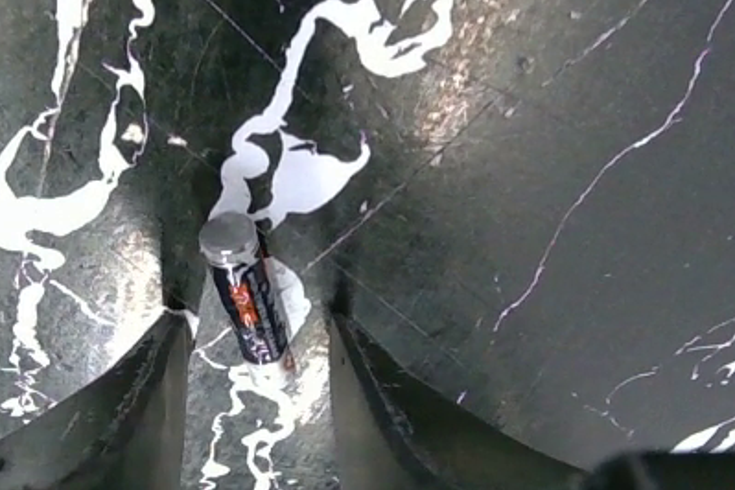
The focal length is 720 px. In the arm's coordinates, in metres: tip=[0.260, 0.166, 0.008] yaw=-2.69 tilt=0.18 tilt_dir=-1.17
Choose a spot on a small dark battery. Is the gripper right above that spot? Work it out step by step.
Small dark battery: pixel (231, 242)
Spot straight below the gripper: (260, 333)
Gap right in the image ≈ -0.004 m
Gap up in the image ≈ 0.029 m
Image right, in the arm's axes = (cos(yaw), sin(yaw)) = (cos(-2.69), sin(-2.69)) = (-0.900, -0.436)
Image up, in the arm's axes = (-sin(yaw), cos(yaw)) = (0.436, -0.900)
Move = gap right * image right + gap up * image up = -0.004 * (-0.900, -0.436) + 0.029 * (0.436, -0.900) = (0.016, -0.024) m
Goal = tip + move = (0.260, 0.166) + (0.016, -0.024) = (0.276, 0.142) m
Length of the move = sqrt(0.016^2 + (-0.024)^2) = 0.029 m
Lined up (within 0.02 m)? 0.029 >= 0.02, so no
